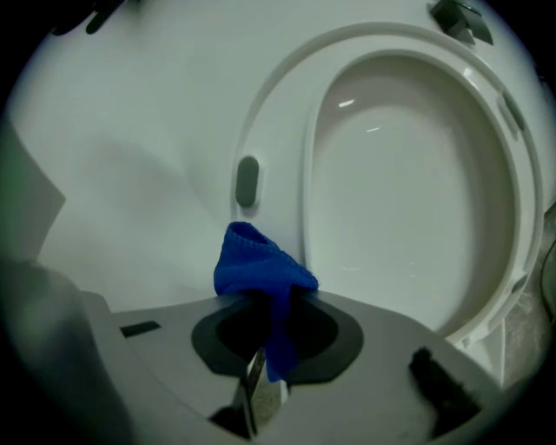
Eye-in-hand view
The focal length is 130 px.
Camera distance of the spot at pixel <353, 323>? -> Approximately 47 millimetres.
What is the depth value of the spot at pixel <207, 317>? -> Approximately 50 millimetres.
I'm checking: the spot at pixel <176, 315> further than 100 millimetres from the camera? -> No.
Between the spot at pixel <176, 315> and the spot at pixel <207, 317>, what's the distance? -> Approximately 15 millimetres.
